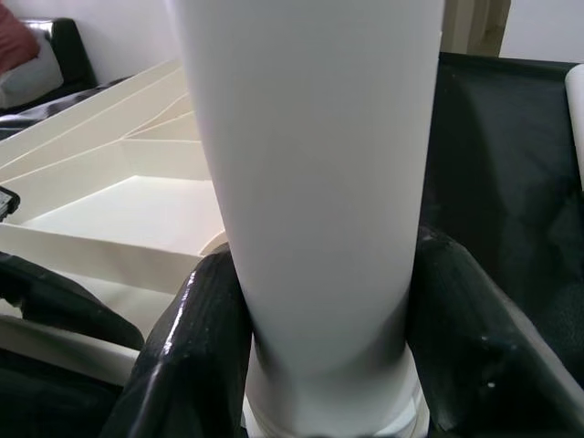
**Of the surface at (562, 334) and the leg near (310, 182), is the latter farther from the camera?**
nope

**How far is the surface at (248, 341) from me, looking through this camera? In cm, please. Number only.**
7

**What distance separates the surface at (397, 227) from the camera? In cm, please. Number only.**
6

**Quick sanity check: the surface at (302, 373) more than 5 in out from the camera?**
nope

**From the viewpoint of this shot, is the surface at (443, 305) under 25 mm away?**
nope

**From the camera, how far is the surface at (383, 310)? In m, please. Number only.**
0.07

